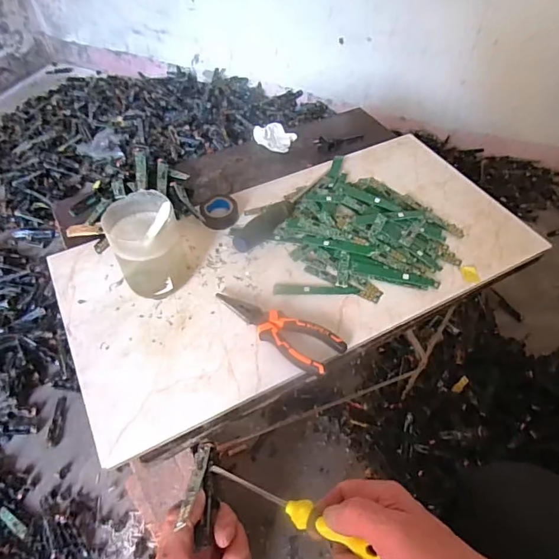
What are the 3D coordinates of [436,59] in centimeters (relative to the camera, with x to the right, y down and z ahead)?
(42.9, -60.2, 117.6)

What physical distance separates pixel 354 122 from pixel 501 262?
373 mm

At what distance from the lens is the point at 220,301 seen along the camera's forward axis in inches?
19.56

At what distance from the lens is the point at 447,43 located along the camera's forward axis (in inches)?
44.79

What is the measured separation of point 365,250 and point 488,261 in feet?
0.530

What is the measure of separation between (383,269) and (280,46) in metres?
1.077

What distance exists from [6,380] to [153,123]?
90.8cm

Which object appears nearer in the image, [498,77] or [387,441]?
[387,441]

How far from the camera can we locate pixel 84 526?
2.457 ft

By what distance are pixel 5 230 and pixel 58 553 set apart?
2.751 ft

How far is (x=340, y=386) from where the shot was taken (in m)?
0.914

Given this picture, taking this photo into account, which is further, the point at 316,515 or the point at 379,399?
the point at 379,399

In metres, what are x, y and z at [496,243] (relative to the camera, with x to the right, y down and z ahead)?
(0.288, -0.048, 0.571)

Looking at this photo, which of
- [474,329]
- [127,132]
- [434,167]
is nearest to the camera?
[434,167]

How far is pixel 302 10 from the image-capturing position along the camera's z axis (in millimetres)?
1241

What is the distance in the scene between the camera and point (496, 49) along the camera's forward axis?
3.640ft

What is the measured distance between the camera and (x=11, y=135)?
1390mm

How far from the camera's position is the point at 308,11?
1235mm

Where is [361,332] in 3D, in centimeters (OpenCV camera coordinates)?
(9.2, 6.0, 48.4)

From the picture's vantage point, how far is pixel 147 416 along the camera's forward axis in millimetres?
421

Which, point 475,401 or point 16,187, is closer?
point 475,401

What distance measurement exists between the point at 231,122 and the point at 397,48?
0.535m

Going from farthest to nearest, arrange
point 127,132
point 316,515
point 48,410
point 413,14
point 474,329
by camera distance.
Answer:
point 127,132 > point 413,14 > point 474,329 > point 48,410 > point 316,515
